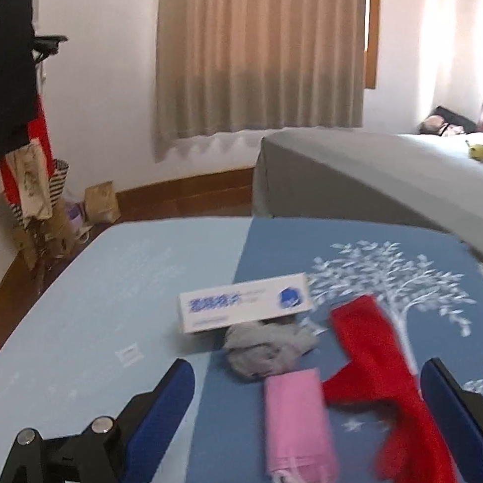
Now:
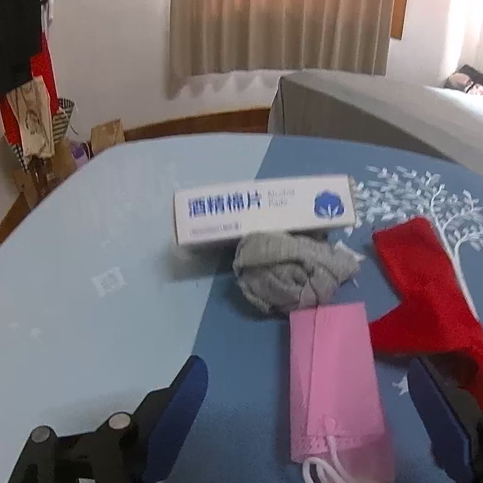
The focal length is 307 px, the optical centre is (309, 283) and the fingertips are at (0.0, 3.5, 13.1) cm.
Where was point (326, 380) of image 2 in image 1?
[288, 423]
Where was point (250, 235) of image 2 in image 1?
[234, 326]
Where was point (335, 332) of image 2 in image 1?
[296, 390]
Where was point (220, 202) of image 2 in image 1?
[211, 301]
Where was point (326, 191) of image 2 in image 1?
[288, 287]
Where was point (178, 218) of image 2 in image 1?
[183, 313]
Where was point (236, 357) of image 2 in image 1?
[229, 410]
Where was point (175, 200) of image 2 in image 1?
[179, 299]
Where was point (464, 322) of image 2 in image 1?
[394, 378]
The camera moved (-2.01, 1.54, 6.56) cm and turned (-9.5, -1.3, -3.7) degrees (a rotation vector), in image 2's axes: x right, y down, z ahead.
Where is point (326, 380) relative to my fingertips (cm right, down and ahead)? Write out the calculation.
In image 1: (288, 423)
Lens distortion: too large to triangulate
Estimated depth ≈ 12.0 cm
Right of the camera = (x - centre x) * depth / focal length = (326 - 309) * 12.0 / 307 = 0.7 cm
Down from the camera = (y - centre y) * depth / focal length = (380 - 283) * 12.0 / 307 = 3.8 cm
Offset = (right, down, depth) - fingertips = (0.7, 3.8, 12.0) - (0.0, 3.5, 13.1) = (0.7, 0.3, -1.1) cm
Would closing now pinch that exact spot? yes
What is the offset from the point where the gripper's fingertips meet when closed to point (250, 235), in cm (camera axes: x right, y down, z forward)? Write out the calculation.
In image 1: (234, 326)
Lens distortion: too large to triangulate
Estimated depth ≈ 15.1 cm
Right of the camera = (x - centre x) * depth / focal length = (250 - 309) * 15.1 / 307 = -2.9 cm
Down from the camera = (y - centre y) * depth / focal length = (235 - 283) * 15.1 / 307 = -2.4 cm
Offset = (right, down, depth) - fingertips = (-2.9, -2.4, 15.1) - (0.0, 3.5, 13.1) = (-2.9, -5.9, 2.0) cm
Would closing now pinch that exact spot? no
